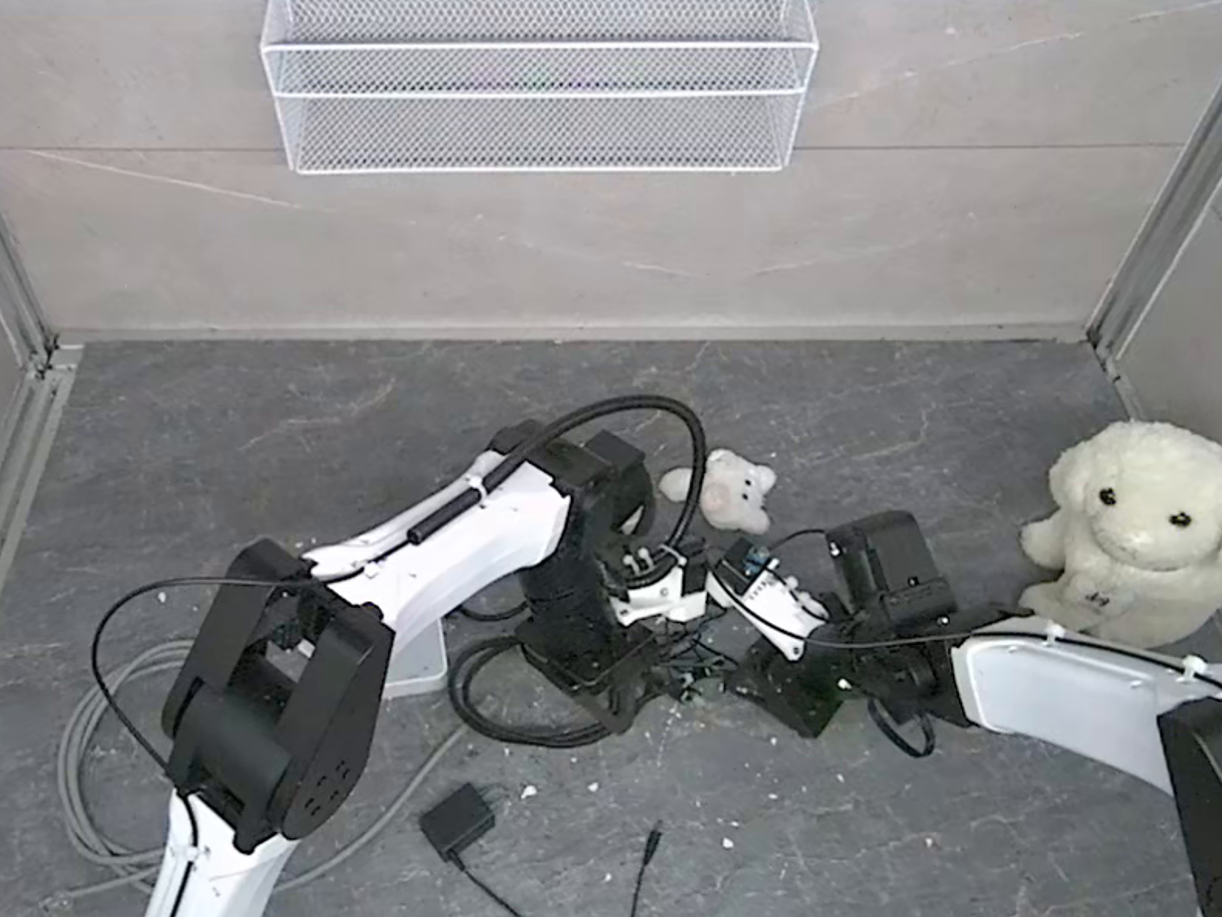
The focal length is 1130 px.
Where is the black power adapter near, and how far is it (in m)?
(458, 817), 0.875 m
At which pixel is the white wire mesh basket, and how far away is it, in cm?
(535, 82), 96.3 cm
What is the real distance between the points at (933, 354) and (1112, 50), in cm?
34.7
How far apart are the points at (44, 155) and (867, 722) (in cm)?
90.7
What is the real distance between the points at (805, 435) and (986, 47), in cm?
39.7
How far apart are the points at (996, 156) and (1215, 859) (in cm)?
77.7
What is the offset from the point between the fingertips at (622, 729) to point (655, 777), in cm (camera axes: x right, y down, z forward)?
3.0, 4.9, 3.7
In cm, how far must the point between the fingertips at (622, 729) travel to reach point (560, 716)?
8.3
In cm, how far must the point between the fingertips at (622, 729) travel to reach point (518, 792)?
10.3
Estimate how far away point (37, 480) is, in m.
1.120
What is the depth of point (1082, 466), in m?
0.906
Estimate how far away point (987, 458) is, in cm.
113.6
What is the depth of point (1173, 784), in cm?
50.7
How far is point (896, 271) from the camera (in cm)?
120.8
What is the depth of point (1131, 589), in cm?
93.3
